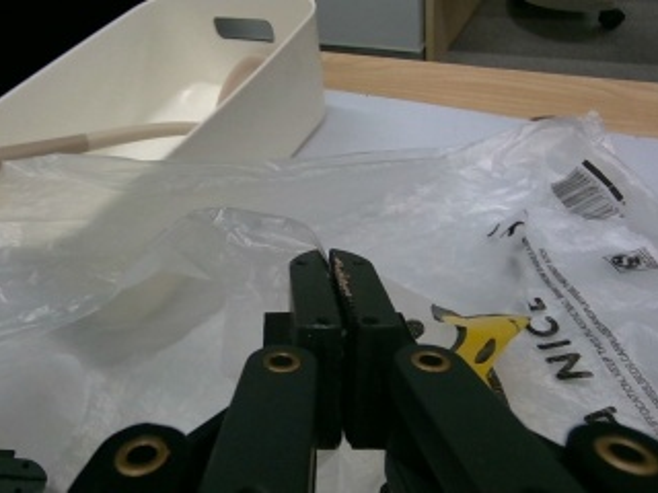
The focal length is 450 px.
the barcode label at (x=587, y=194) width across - 0.034 m.
